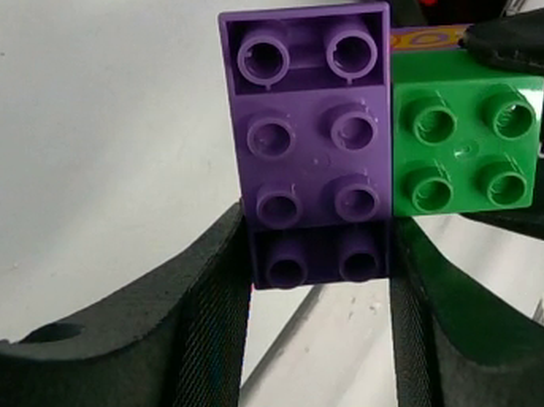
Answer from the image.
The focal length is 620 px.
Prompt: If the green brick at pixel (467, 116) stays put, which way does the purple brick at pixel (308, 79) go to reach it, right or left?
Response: Right.

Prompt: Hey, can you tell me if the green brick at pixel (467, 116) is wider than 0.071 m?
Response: No.

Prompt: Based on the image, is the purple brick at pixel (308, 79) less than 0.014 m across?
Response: No.

